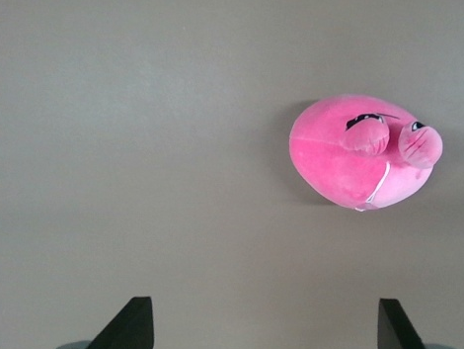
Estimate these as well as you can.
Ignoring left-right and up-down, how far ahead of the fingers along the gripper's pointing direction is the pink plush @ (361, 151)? around 241 millimeters
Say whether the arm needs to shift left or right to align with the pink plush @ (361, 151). right
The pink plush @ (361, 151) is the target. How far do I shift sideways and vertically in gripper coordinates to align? right by 85 millimeters, up by 67 millimeters
